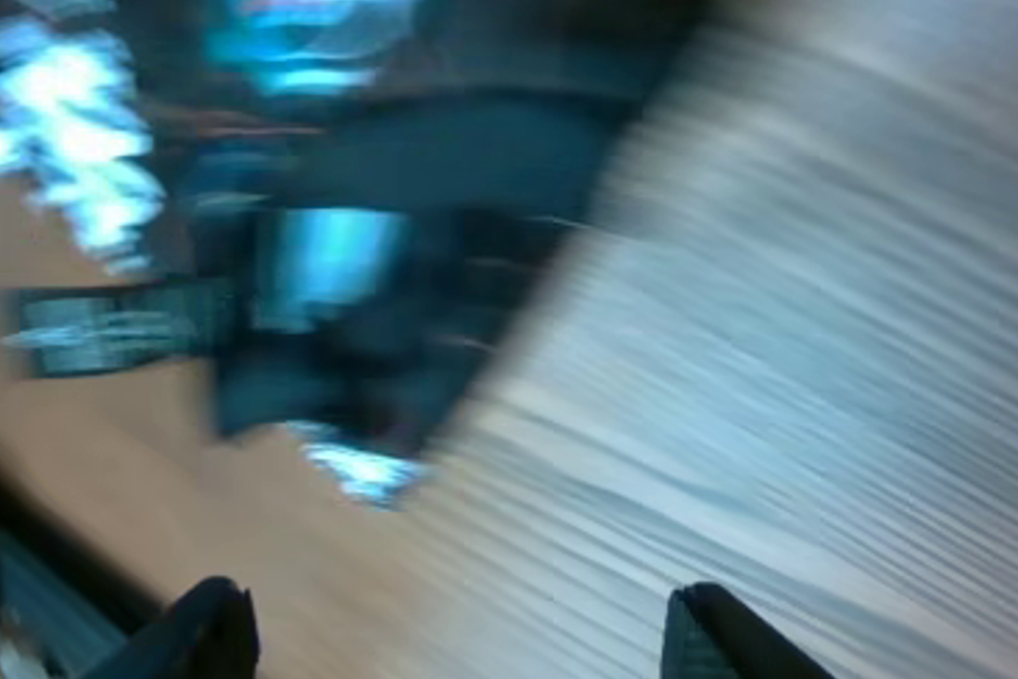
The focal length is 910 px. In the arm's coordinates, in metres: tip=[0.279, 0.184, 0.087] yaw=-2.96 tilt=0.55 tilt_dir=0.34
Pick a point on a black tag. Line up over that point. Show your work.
Black tag: at (109, 338)
Spot straight below the gripper: (729, 265)
Offset right in the image ≈ -0.184 m
Offset up in the image ≈ -0.073 m
Image right, in the arm's axes = (cos(yaw), sin(yaw)) = (cos(-2.96), sin(-2.96)) = (-0.984, -0.181)
Image up, in the arm's axes = (-sin(yaw), cos(yaw)) = (0.181, -0.984)
Move = offset right × image right + offset up × image up = -0.184 × (-0.984, -0.181) + (-0.073) × (0.181, -0.984) = (0.168, 0.105) m
New position = tip + move = (0.279, 0.184) + (0.168, 0.105) = (0.447, 0.289) m
Length of the move = √(0.168² + 0.105²) = 0.198 m
Lined up already (within 0.02 m)? 0.198 ≥ 0.02, so no
